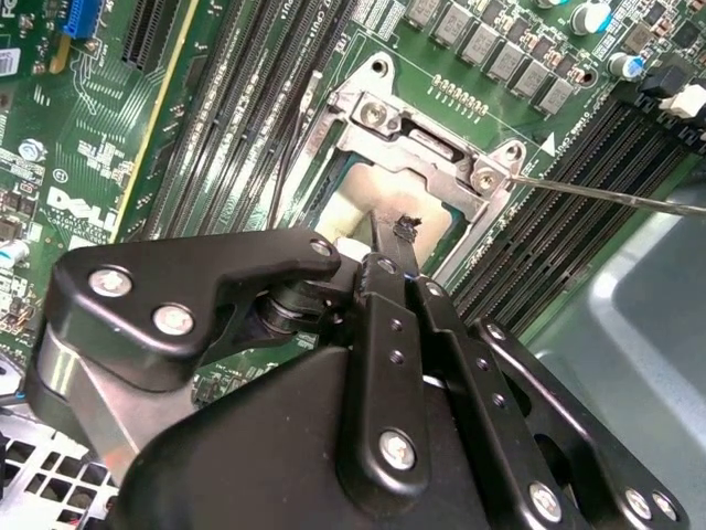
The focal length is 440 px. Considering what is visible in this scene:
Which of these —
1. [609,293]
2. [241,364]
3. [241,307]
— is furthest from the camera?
[241,364]

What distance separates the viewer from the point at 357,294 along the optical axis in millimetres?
106

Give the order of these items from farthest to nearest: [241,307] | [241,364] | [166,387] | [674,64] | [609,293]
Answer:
[241,364] > [609,293] > [674,64] > [241,307] > [166,387]

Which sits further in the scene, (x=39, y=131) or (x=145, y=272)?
(x=39, y=131)

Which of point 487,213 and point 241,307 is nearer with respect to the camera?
point 241,307

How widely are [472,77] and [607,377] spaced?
0.116 meters

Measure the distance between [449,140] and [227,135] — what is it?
75 mm

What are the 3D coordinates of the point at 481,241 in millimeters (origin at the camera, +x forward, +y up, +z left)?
(172, 8, -51)

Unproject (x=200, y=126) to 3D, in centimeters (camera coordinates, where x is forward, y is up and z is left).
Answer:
(14.6, 4.6, 5.1)

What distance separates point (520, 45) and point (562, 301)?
4.11 inches

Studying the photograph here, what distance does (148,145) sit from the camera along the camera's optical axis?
0.398 ft

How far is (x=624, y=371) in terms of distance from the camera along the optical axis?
0.152m

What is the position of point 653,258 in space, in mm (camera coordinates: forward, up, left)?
(166, 1, -116)

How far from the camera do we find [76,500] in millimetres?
227

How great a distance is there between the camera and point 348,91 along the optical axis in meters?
0.143

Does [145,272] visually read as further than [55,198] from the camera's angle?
No

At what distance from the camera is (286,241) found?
10.8 centimetres

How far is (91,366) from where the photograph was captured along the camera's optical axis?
0.213 ft

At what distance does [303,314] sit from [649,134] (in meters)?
0.135

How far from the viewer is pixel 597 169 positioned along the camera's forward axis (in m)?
0.155

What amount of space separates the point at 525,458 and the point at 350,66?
121mm

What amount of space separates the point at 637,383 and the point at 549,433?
0.071 metres

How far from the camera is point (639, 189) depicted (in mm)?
160
